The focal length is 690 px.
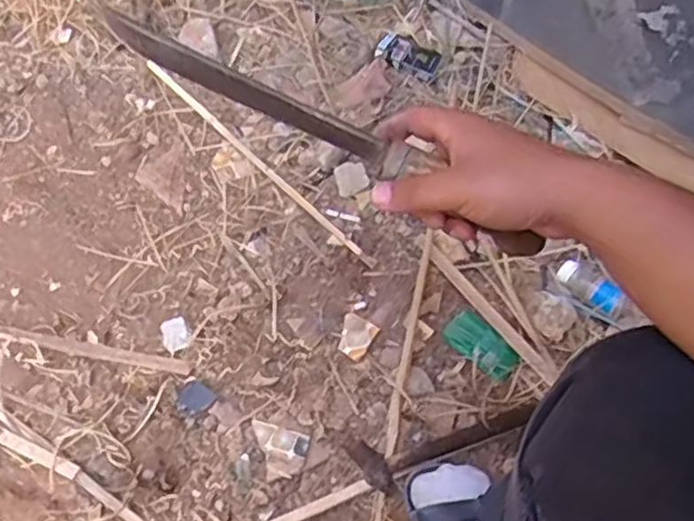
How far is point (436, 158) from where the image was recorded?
1.518 ft

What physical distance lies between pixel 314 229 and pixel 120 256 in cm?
27.8

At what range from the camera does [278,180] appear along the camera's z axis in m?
1.042

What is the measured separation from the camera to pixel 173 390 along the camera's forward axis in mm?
859

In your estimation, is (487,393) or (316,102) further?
(316,102)

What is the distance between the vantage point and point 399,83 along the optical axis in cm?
117.1

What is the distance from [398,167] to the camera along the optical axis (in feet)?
1.490

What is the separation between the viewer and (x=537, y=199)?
0.414 meters

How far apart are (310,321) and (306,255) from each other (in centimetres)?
11.1

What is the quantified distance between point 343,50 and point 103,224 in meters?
0.502

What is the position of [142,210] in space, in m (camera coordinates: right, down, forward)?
(-0.302, -0.074, 1.023)

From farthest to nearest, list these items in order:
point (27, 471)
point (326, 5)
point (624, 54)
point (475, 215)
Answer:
1. point (326, 5)
2. point (624, 54)
3. point (27, 471)
4. point (475, 215)

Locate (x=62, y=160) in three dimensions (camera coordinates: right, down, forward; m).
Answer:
(-0.442, -0.155, 1.073)

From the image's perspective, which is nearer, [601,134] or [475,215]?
[475,215]

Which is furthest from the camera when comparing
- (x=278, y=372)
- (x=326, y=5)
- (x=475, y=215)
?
(x=326, y=5)

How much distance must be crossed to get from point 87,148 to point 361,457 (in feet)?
2.138

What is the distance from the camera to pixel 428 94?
3.809 feet

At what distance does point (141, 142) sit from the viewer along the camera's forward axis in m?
1.106

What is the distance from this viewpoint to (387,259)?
3.235 ft

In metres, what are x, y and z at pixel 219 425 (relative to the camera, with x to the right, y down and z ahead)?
(-0.153, 0.198, 0.832)

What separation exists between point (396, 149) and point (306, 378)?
480mm

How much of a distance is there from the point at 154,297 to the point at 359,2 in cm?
67.1

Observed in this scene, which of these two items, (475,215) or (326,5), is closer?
(475,215)
